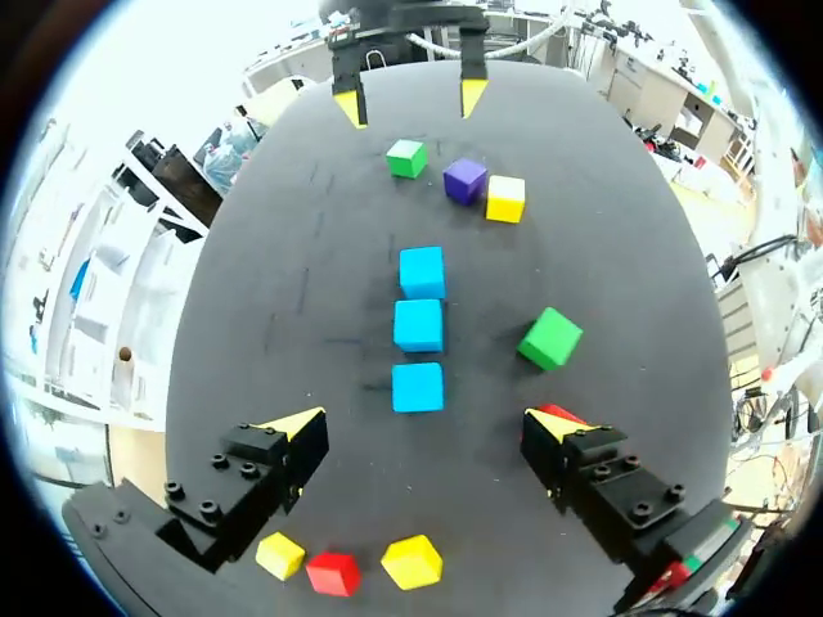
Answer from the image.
(1) Relative to the green cube at (553, 337), is steering to the right a move away from or toward it?
Solution: toward
(2) Which would be the incorrect pick if the instruction was 'take the one on the right in this view', the green cube at (553, 337) or the blue cube at (418, 388)?
Solution: the blue cube
